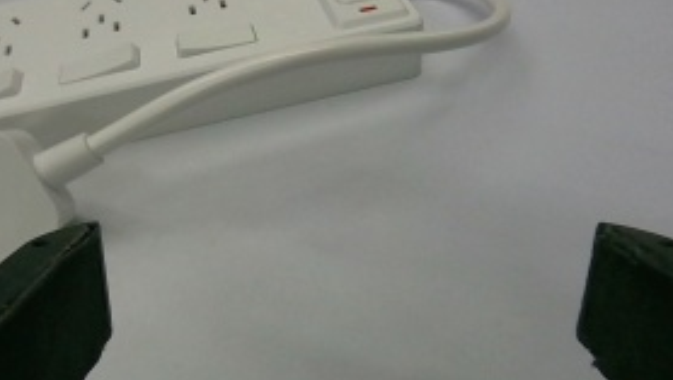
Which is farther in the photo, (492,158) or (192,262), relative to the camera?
(492,158)

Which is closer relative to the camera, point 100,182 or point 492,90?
point 100,182

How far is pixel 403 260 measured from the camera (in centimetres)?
15.5

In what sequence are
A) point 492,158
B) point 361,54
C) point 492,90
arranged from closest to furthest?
1. point 361,54
2. point 492,158
3. point 492,90

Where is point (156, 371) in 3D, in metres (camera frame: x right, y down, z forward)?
(-0.048, 0.048, 0.134)

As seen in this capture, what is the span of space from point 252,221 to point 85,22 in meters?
0.117

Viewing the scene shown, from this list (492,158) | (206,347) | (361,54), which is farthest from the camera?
(492,158)

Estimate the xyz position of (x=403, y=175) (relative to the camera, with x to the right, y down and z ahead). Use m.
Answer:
(0.022, -0.005, 0.178)

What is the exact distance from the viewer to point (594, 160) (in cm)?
17.9

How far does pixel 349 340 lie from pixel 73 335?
0.078 meters

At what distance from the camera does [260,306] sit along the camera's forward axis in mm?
146

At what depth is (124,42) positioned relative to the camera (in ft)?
0.649

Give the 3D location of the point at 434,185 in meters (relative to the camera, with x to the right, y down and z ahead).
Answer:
(0.031, -0.001, 0.175)

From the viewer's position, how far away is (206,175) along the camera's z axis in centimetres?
18.2

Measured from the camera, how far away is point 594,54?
21.8cm

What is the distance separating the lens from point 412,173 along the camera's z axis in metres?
0.179

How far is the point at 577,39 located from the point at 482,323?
0.141 meters

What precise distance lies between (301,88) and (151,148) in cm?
6.1

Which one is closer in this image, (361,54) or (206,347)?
(206,347)

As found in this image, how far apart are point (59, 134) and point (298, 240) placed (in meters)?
0.099

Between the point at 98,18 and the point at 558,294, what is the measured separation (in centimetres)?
19.8

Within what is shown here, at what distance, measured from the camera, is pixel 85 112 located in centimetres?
18.2

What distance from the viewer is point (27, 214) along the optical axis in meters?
0.147
